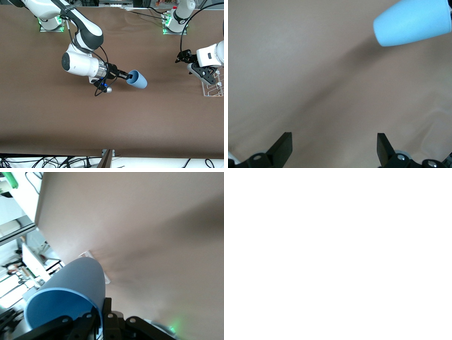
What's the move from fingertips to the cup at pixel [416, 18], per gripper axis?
right 13.3 centimetres, up 16.2 centimetres and forward 9.5 centimetres
